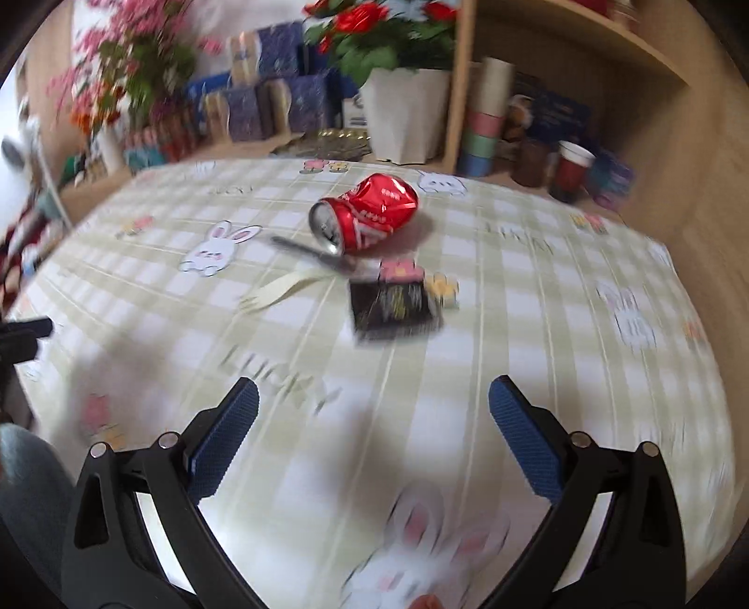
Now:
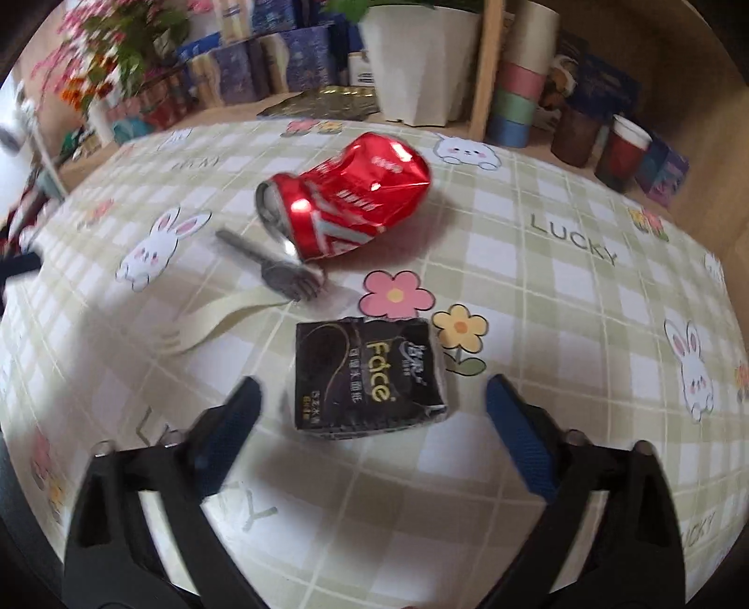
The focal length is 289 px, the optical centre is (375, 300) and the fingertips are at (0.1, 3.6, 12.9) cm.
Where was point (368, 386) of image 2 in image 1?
[392, 310]
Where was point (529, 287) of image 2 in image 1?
[485, 266]
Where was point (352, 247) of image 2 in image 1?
[375, 242]
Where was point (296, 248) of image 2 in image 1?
[342, 244]
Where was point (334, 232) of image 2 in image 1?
[366, 232]
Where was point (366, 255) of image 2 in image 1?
[379, 249]
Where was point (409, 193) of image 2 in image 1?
[405, 211]
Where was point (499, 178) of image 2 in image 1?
[464, 201]
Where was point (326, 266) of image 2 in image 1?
[356, 255]
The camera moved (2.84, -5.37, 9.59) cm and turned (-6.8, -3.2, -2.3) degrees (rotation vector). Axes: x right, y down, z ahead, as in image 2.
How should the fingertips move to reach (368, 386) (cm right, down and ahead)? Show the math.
Same point in image 1: (392, 310)
Lens distortion: small
Without the rotation = (392, 310) rotated by (6.8, 3.2, 2.3) degrees = (409, 277)
Shift in y = 277 - 386 = -109 px
Pixels from centre = 277 - 300 = -23 px
Depth = (focal length × move down - pixels from centre × move ahead) / shift = (289 × (-5.37) - (-23) × 9.59) / (-109) = (-1551.93 - (-220.57)) / (-109) = -1331.36 / (-109) = 12.2 cm
Right of the camera ≈ -0.3 cm
Down from the camera ≈ 3.8 cm
From the fingertips = (right, down, depth) - fingertips = (-0.3, 3.8, 12.2) - (0.1, 3.6, 12.9) = (-0.4, 0.2, -0.7) cm
If I closed now, would that point be between the fingertips? yes
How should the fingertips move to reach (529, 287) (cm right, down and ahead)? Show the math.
Same point in image 1: (485, 266)
Lens distortion: significant, but it mostly cancels in the depth
Without the rotation = (485, 266) rotated by (6.8, 3.2, 2.3) degrees = (508, 234)
Shift in y = 234 - 287 = -53 px
Pixels from centre = 234 - 300 = -66 px
Depth = (focal length × move down - pixels from centre × move ahead) / shift = (289 × (-5.37) - (-66) × 9.59) / (-53) = (-1551.93 - (-632.94)) / (-53) = -918.99 / (-53) = 17.3 cm
Right of the camera ≈ 10.3 cm
Down from the camera ≈ -0.9 cm
From the fingertips = (right, down, depth) - fingertips = (10.3, -0.9, 17.3) - (0.1, 3.6, 12.9) = (10.2, -4.5, 4.4) cm
If I closed now, would that point be between the fingertips? no
